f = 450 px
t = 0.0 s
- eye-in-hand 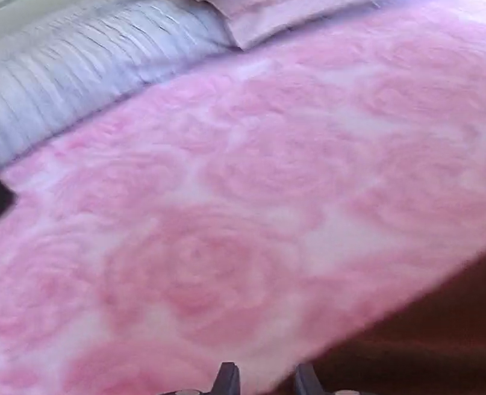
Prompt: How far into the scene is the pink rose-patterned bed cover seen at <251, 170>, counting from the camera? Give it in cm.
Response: 33.7 centimeters

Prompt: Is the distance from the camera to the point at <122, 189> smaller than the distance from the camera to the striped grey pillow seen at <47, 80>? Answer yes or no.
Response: yes

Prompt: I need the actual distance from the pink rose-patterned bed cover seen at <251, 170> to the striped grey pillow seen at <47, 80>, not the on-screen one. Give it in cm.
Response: 33.5 centimeters

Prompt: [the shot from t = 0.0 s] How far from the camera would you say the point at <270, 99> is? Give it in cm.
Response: 44.3 centimeters

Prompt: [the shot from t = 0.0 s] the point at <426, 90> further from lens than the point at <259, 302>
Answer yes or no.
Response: yes

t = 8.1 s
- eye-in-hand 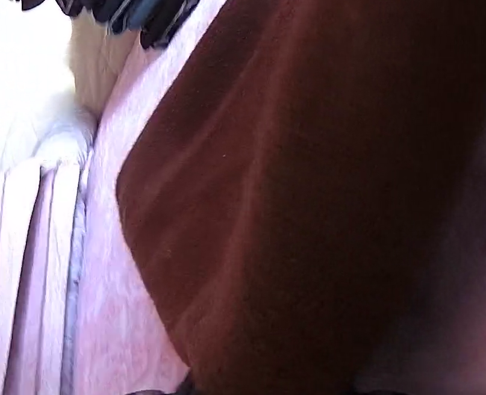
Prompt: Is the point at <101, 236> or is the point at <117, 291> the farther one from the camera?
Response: the point at <101, 236>

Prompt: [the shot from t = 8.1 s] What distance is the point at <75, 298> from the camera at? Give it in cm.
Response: 78.0 centimeters

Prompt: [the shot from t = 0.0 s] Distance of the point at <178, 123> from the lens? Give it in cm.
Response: 44.5 centimeters

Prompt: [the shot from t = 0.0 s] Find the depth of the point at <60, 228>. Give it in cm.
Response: 34.2 centimeters

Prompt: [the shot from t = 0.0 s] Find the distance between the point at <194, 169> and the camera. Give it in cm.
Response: 36.0 centimeters

